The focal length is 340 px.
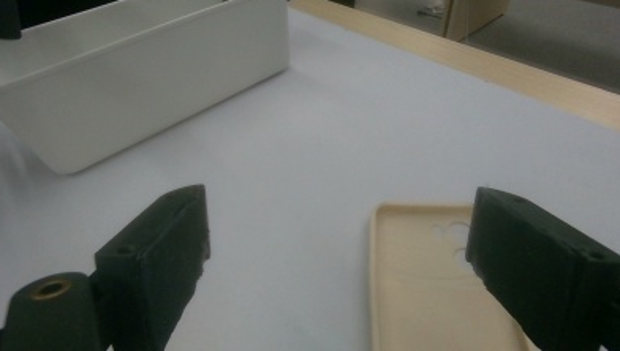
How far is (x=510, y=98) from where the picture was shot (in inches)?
13.16

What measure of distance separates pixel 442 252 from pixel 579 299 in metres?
0.165

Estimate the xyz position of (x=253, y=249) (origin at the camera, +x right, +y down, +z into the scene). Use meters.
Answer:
(-0.039, 0.051, 0.236)

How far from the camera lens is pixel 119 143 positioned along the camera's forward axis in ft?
1.005

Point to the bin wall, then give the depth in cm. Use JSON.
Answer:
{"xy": [146, 78], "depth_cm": 29.0}

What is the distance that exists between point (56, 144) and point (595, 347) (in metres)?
0.339

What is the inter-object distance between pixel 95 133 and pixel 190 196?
25.4 cm

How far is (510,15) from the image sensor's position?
197.7cm

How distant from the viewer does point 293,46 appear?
17.28 inches

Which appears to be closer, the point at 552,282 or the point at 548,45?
the point at 552,282

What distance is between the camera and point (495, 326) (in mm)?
188

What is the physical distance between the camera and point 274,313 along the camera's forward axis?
0.203 m

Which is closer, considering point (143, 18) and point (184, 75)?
point (184, 75)

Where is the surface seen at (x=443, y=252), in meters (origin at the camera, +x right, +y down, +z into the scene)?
(0.087, 0.050, 0.223)

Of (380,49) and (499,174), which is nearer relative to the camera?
(499,174)

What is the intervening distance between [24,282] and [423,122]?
0.335m

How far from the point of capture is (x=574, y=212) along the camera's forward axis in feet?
0.779

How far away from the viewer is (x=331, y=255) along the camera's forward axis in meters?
0.228

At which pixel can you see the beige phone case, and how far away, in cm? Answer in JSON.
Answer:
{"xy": [429, 305], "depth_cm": 19.9}
